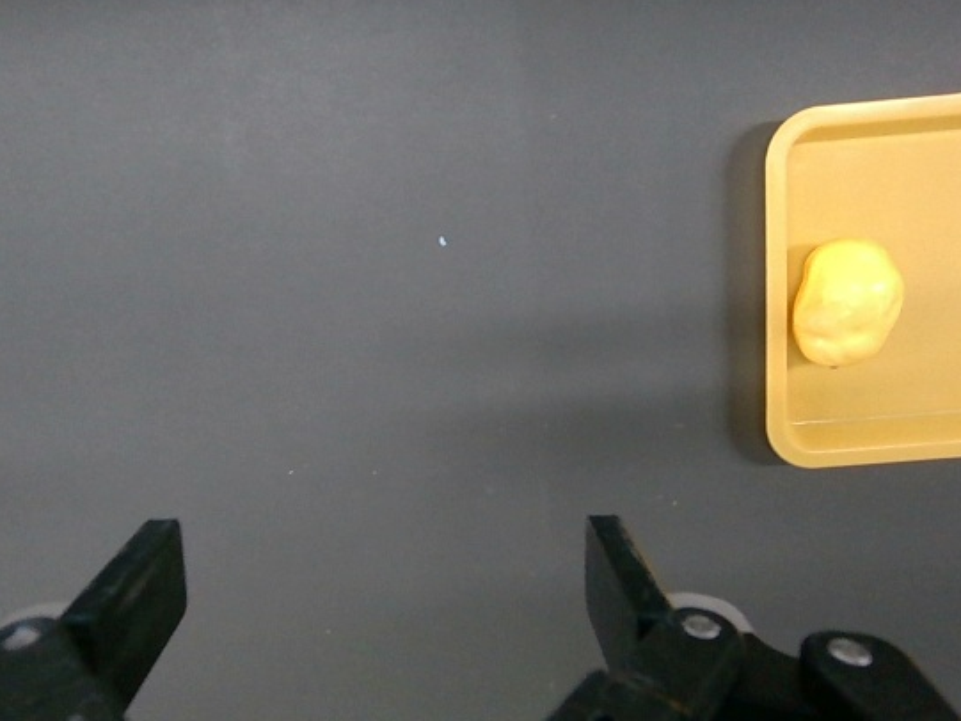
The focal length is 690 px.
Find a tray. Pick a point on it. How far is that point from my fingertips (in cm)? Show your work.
Where the fingertips would meet: at (386, 562), depth ≈ 16.4 cm
Tray: at (896, 171), depth ≈ 49.9 cm
Forward = object depth - fingertip depth = 49.9 - 16.4 = 33.5 cm
Right of the fingertips ≈ 35.1 cm
Down from the fingertips ≈ -15.8 cm
Total distance = sqrt(forward^2 + right^2 + down^2) = sqrt(33.5^2 + 35.1^2 + (-15.8)^2) = 51.0 cm
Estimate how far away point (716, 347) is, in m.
0.527
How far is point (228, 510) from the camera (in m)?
0.559
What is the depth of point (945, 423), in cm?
52.4
